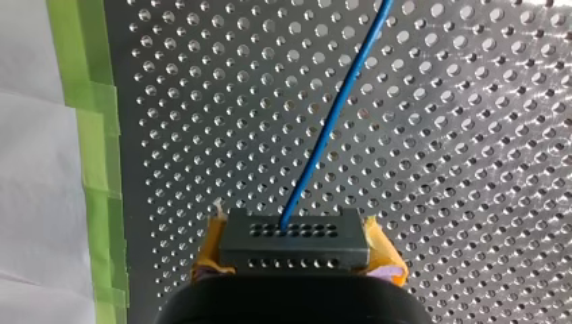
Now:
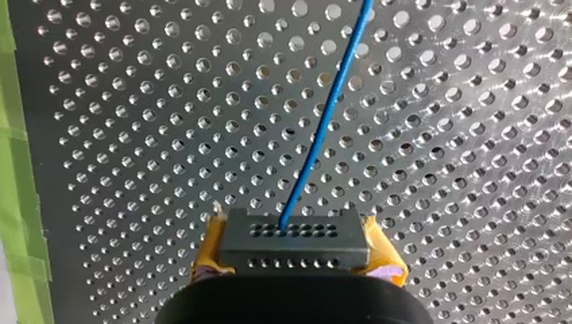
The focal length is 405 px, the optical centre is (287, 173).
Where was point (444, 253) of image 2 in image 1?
[464, 251]
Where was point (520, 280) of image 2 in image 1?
[527, 272]
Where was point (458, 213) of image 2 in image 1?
[473, 219]
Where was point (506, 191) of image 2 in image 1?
[513, 201]
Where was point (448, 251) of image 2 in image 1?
[467, 250]
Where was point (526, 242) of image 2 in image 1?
[531, 243]
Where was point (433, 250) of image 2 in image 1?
[455, 249]
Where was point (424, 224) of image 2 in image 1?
[447, 229]
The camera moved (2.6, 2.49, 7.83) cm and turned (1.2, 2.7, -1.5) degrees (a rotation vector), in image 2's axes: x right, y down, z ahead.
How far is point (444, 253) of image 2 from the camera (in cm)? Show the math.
Same point in image 1: (464, 251)
Lens distortion: small
With the camera's turn undone = (464, 251) rotated by (-1.2, -2.7, 1.5) degrees = (440, 263)
Shift in y = 263 - 253 = 10 px
Pixels from centre = 263 - 173 = 90 px
Depth = (focal length * move down - pixels from centre * move ahead) / shift = (405 * 2.49 - 90 * 7.83) / 10 = (1008.45 - 704.7) / 10 = 303.75 / 10 = 30.4 cm
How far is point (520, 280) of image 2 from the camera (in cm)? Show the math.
Same point in image 1: (527, 272)
Lens distortion: small
With the camera's turn undone = (527, 272) rotated by (-1.2, -2.7, 1.5) degrees = (500, 284)
Shift in x = 500 - 520 = -20 px
Pixels from centre = 500 - 287 = 213 px
Depth = (focal length * move right - pixels from centre * move ahead) / shift = (405 * 2.6 - 213 * 7.83) / (-20) = (1053 - 1667.79) / (-20) = -614.79 / (-20) = 30.7 cm
